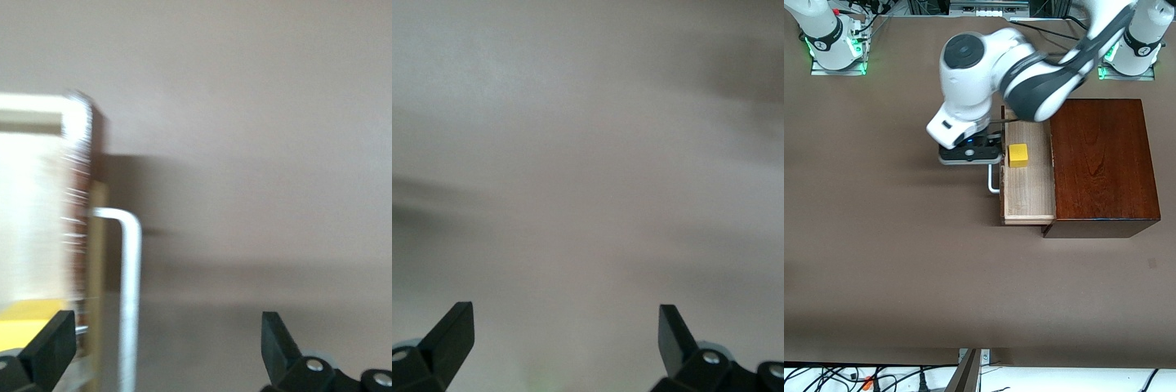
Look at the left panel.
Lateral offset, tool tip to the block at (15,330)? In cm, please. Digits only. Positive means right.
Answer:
-11.8
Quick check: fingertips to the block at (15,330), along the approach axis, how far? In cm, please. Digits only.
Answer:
6.4
